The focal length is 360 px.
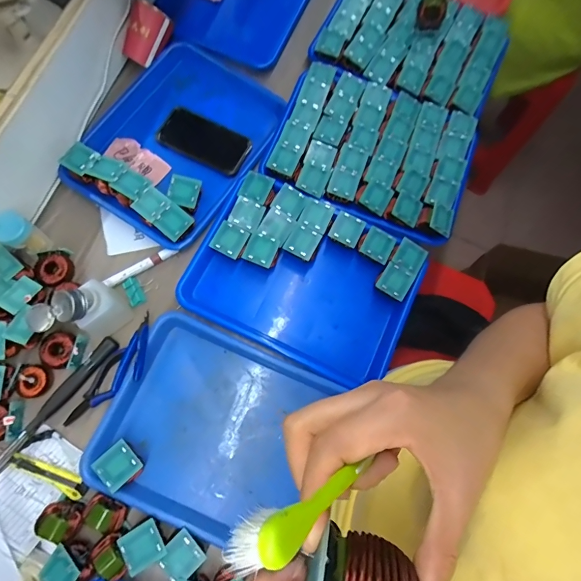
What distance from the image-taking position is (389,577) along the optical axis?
0.139 metres

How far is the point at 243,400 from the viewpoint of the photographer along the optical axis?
530 millimetres

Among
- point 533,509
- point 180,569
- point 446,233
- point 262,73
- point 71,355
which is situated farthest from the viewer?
point 262,73

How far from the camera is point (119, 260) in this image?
58.3 centimetres

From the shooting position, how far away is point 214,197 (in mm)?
600

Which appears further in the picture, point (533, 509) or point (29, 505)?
point (29, 505)

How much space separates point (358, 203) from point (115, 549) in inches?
22.73

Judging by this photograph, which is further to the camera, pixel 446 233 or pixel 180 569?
pixel 446 233

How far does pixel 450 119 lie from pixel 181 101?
0.483 metres

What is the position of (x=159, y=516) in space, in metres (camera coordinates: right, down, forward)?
(-0.167, 0.288, 0.460)

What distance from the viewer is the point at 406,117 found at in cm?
64.0

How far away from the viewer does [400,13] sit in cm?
70.9

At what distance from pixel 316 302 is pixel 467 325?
1.263 ft

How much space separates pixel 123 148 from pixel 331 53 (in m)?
0.412

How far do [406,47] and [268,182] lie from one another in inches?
16.25

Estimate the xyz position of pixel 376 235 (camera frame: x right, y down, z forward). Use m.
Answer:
(0.133, -0.085, 0.559)

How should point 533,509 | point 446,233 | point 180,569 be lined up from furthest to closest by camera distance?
point 446,233 > point 180,569 > point 533,509

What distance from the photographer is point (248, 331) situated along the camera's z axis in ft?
1.739

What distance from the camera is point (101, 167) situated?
55.9cm

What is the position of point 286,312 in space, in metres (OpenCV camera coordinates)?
(-0.007, 0.034, 0.562)

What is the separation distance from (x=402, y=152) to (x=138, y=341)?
52.0 cm

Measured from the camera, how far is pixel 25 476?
0.489 m

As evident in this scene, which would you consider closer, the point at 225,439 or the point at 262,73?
the point at 225,439
